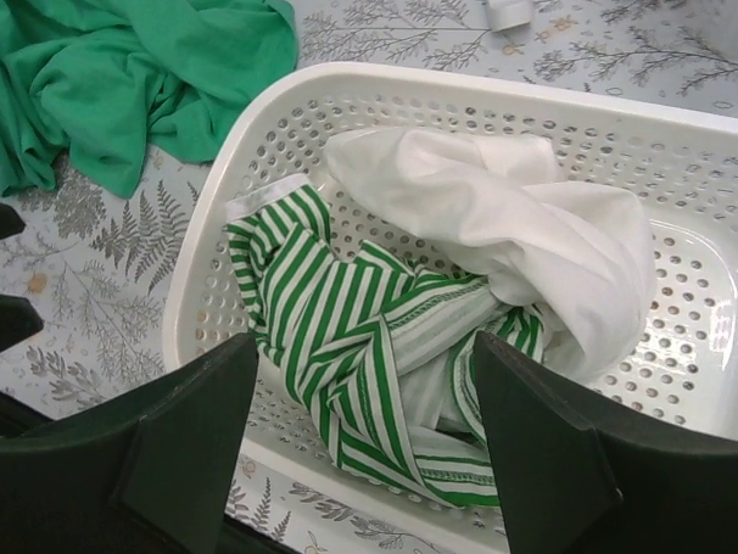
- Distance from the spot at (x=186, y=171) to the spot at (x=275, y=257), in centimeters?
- 18.6cm.
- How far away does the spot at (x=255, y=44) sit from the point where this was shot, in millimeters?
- 402mm.
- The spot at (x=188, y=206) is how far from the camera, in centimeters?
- 40.9cm.
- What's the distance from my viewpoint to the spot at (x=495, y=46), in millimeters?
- 366mm.
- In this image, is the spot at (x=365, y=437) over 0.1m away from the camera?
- Yes.
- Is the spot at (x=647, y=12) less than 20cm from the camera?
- No.
